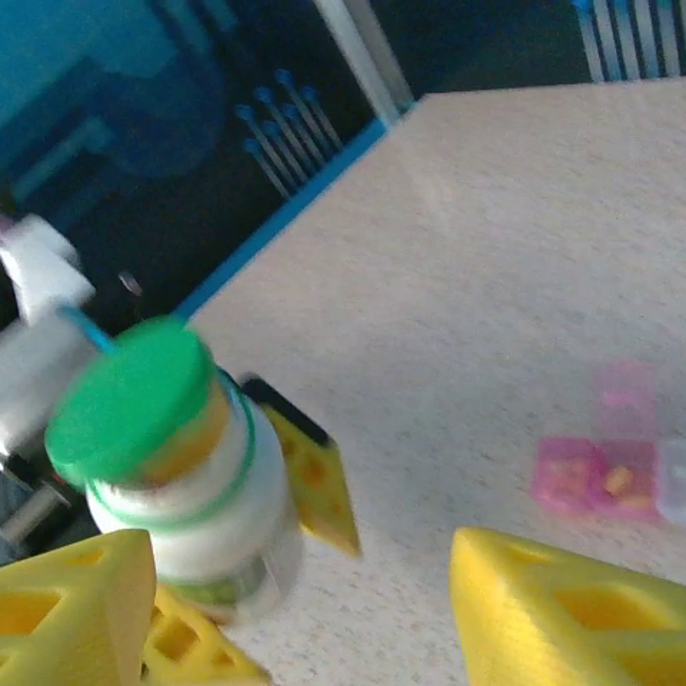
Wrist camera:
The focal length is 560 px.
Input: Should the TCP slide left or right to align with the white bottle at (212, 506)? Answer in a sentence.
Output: Aligning the TCP with the white bottle at (212, 506) requires a shift to the left.
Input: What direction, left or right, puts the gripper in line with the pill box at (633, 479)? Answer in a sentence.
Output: The lateral correction needed for the pill box at (633, 479) is to the right.
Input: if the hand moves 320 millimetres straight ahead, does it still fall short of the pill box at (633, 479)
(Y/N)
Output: N
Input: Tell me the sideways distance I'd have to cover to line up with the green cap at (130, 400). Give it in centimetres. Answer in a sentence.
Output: Measured sideways from the fingers, the position of the green cap at (130, 400) is 3.4 centimetres left.
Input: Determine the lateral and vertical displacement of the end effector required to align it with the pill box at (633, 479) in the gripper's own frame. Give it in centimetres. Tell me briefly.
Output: Go 16.6 centimetres right and 10.6 centimetres down.
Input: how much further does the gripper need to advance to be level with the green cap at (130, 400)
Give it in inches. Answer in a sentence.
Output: Looking down the gripper's axis, the fingertips are behind the green cap at (130, 400) by 1.1 inches.
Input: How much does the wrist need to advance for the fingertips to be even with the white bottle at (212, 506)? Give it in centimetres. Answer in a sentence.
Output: The axial distance from the jaws to the white bottle at (212, 506) is 2.6 centimetres.
